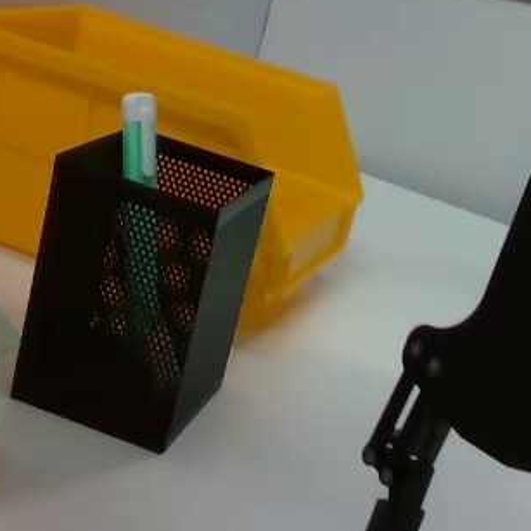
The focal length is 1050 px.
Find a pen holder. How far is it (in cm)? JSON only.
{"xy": [142, 265], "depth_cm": 41.9}
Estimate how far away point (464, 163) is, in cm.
94.5
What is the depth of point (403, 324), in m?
0.64
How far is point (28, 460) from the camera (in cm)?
41.2
